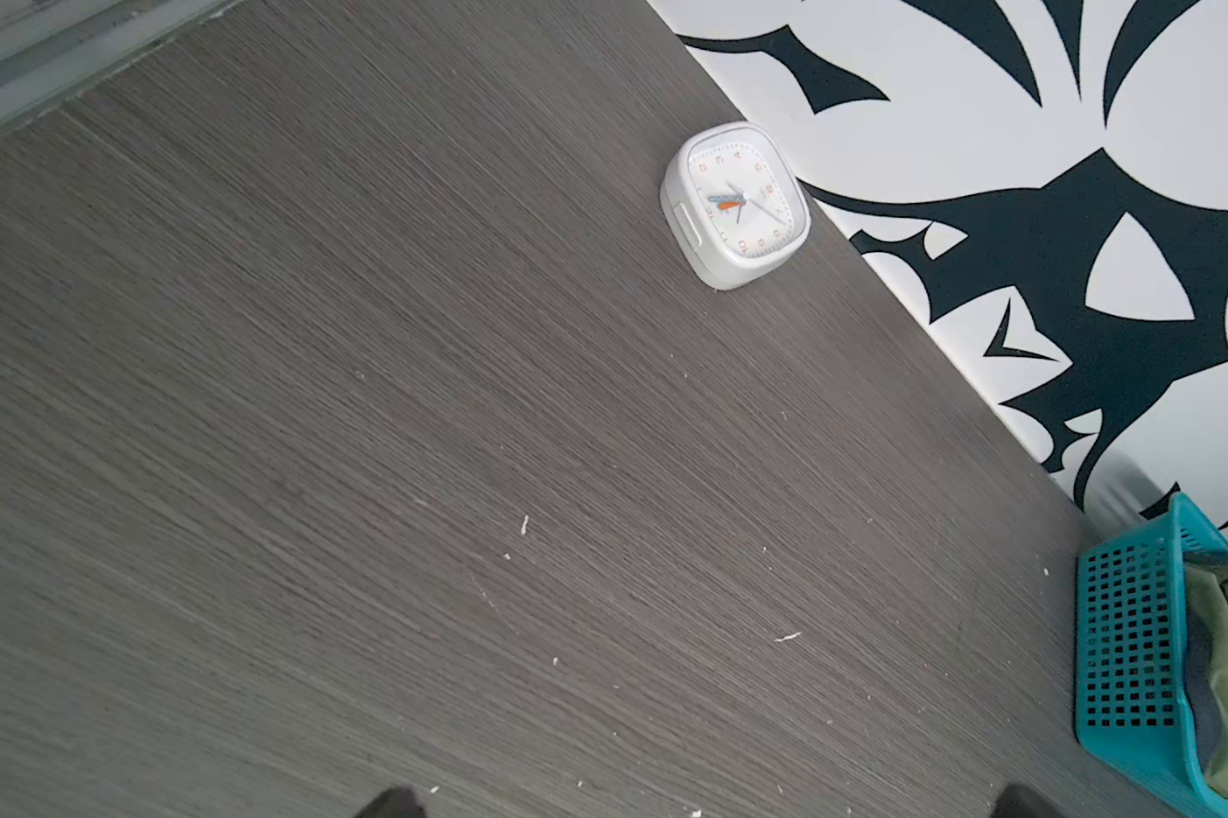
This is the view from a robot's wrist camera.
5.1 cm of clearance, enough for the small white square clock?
No.
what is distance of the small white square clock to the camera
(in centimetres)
39.6 cm.
